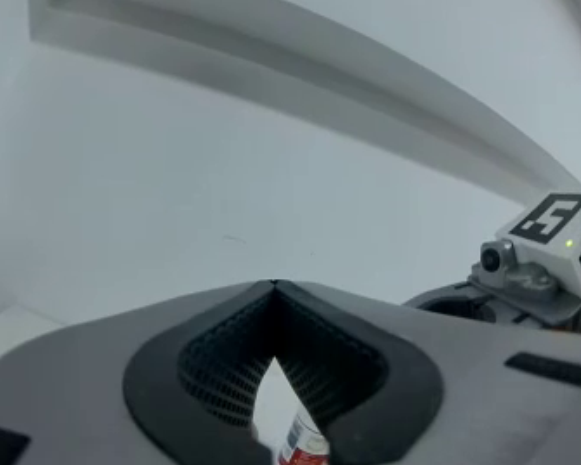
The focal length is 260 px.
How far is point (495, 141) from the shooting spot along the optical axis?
2.291ft

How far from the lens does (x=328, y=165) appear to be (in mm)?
571

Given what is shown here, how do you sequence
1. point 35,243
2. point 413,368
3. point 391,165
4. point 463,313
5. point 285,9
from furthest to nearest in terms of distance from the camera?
point 391,165
point 35,243
point 285,9
point 463,313
point 413,368

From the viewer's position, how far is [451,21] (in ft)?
1.483

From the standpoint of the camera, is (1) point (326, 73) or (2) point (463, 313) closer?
(2) point (463, 313)

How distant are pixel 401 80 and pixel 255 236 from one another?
48.7cm

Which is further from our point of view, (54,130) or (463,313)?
(54,130)

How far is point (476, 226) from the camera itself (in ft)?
2.503

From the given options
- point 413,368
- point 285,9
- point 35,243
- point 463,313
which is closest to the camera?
point 413,368

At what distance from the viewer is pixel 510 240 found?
172 mm

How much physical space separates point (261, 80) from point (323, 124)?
17.2 centimetres

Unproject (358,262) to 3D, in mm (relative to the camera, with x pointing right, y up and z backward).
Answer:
(160, -75, -637)

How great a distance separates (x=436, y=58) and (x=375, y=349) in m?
0.616

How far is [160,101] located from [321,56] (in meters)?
0.367

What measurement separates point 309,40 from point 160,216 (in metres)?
0.472

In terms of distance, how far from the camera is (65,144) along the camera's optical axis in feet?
1.305

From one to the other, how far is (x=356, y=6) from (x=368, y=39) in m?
0.072

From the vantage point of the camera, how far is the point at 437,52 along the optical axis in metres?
0.443

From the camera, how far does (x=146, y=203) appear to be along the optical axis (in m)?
0.471

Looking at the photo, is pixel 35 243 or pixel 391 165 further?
pixel 391 165

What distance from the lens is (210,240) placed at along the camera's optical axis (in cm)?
52.3

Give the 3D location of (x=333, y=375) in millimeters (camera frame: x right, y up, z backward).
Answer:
(14, -48, -88)

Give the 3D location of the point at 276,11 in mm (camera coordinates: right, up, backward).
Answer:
(-21, 394, -360)
